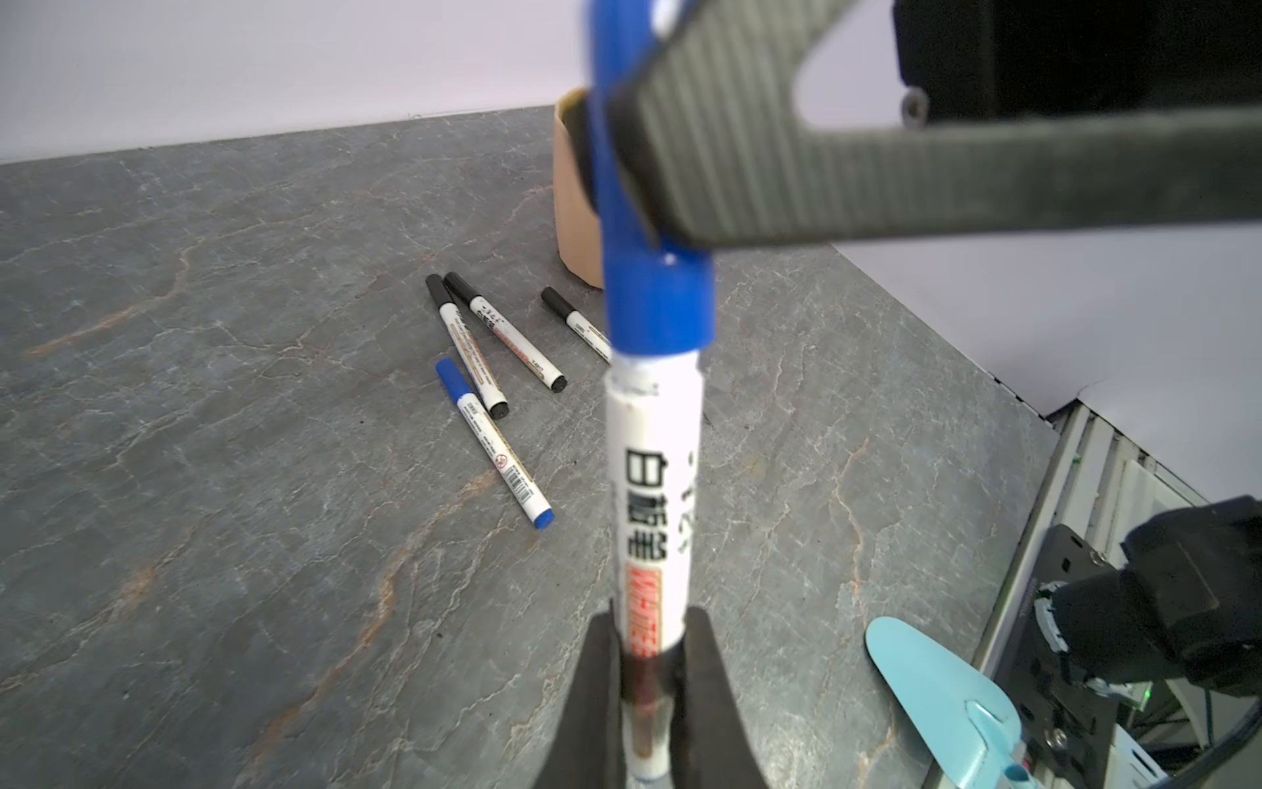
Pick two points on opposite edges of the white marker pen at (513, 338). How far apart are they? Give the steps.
Actual size ≈ 13.7 cm
Endpoints: (448, 273), (563, 388)
Size in the image = √((563 − 448)² + (388 − 273)²) = 163 px
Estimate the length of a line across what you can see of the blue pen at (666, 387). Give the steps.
Actual size ≈ 1.2 cm
Endpoints: (606, 391), (703, 386)
Size in the image = √((703 − 606)² + (391 − 386)²) = 97 px
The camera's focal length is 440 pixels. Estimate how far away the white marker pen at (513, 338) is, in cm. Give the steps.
Depth = focal length × actual size / size in the image = 440 × 13.7 / 163 = 37.0 cm
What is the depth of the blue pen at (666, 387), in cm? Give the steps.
Depth = focal length × actual size / size in the image = 440 × 1.2 / 97 = 5.4 cm
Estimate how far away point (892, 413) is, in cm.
43.2
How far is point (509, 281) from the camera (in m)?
0.40
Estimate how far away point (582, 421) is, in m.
0.34
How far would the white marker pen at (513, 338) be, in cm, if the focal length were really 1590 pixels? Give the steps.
Depth = focal length × actual size / size in the image = 1590 × 13.7 / 163 = 133.6 cm
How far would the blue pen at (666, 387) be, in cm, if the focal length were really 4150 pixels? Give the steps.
Depth = focal length × actual size / size in the image = 4150 × 1.2 / 97 = 51.3 cm
